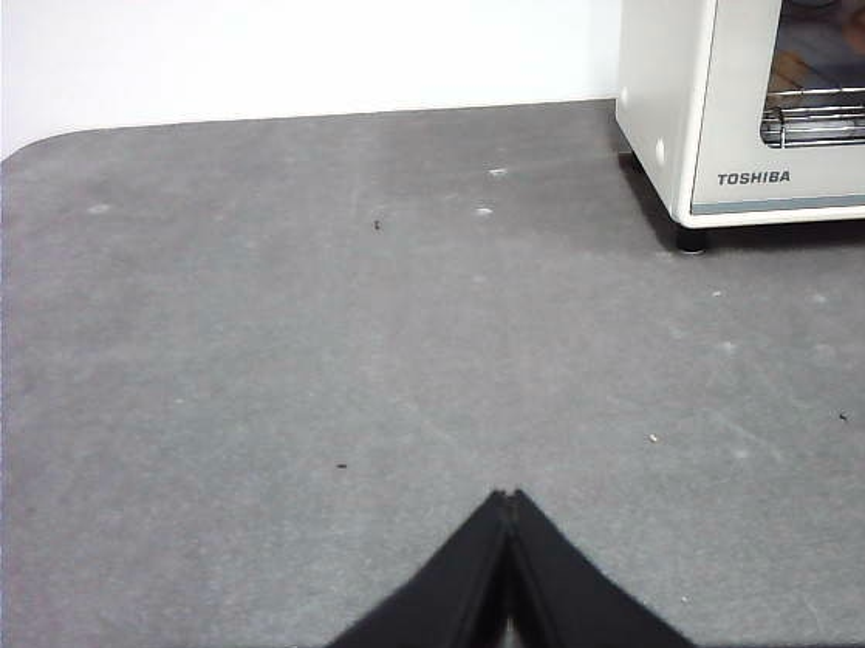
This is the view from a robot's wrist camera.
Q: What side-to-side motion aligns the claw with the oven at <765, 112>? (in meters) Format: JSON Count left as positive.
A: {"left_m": -0.14}
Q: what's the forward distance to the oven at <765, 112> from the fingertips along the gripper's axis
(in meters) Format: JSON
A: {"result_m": 0.29}
